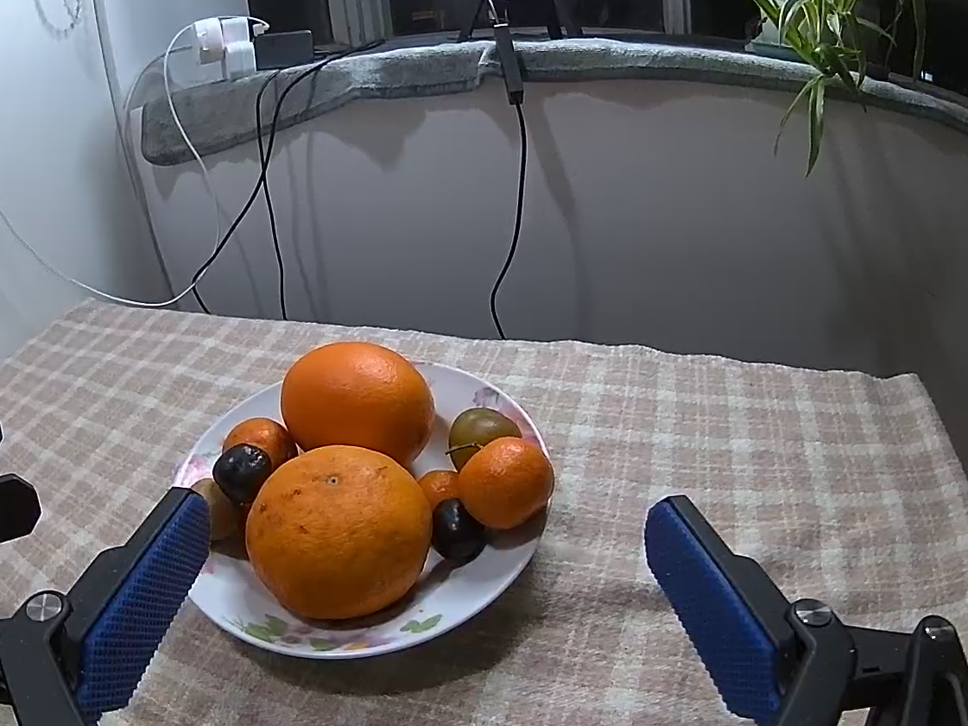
Query: Estimate how far from the lens the white flowered plate near (230, 593) is. Give it in centimetres. Roughly is fine.
Result: Approximately 19 cm.
Query: Measure the width of the tiny orange fruit near (509, 476) from the image. Give it in centimetres. Roughly is fine.
Result: Approximately 4 cm.
Query: camera to the tiny orange fruit near (509, 476) distance pls
Give it in centimetres. Roughly is fine.
Result: Approximately 19 cm.
